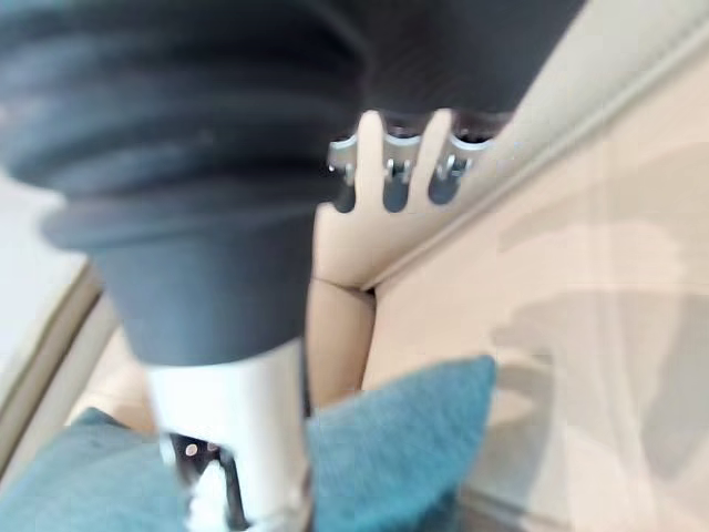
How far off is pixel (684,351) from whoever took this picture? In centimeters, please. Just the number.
11.4
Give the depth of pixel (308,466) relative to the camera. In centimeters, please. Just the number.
8.7
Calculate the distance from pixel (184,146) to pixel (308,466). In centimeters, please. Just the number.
8.0
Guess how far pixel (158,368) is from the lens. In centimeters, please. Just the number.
6.0
